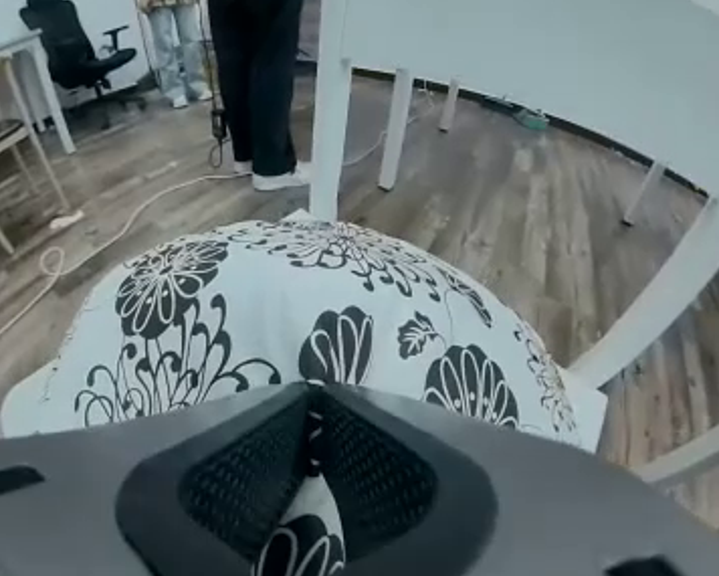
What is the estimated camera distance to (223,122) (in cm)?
96.2

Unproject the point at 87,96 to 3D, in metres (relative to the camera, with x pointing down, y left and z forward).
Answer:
(-1.433, 2.126, 1.513)

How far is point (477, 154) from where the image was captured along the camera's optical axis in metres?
1.549

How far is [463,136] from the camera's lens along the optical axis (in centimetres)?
170.1

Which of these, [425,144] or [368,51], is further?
[425,144]

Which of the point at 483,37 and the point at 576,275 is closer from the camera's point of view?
the point at 483,37

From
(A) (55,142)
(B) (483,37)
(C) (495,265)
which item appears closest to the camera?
(B) (483,37)

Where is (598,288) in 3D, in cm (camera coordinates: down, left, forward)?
(3.1, -86.1, 98.0)

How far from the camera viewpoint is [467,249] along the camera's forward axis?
1.022 meters

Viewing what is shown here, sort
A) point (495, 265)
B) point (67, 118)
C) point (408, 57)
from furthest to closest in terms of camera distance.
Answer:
point (67, 118)
point (495, 265)
point (408, 57)

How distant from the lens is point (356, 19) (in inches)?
7.19

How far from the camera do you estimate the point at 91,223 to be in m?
0.876

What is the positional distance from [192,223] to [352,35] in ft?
3.111

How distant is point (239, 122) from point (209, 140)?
1.860 feet

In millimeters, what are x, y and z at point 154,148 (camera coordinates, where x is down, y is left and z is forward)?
(-703, 1072, 1261)

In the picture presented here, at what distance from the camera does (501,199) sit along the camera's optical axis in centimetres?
127.3

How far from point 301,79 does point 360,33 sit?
104.15 inches

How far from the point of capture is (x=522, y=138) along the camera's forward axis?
6.045ft

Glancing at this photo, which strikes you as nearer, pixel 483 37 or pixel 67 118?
pixel 483 37

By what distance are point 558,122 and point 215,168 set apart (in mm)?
2712

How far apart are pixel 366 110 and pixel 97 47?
7.340ft

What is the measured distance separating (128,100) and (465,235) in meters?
2.529

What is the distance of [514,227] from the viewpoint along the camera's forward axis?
114.6 centimetres
